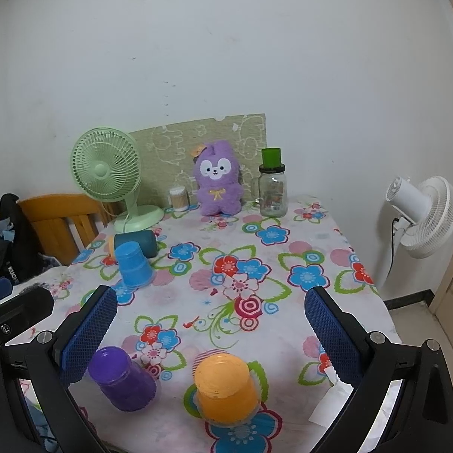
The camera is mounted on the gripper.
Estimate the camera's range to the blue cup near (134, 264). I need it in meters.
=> 0.421 meters
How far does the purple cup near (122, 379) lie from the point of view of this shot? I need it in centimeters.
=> 18.6 centimeters
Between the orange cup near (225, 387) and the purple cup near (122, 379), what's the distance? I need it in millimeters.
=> 107 millimeters
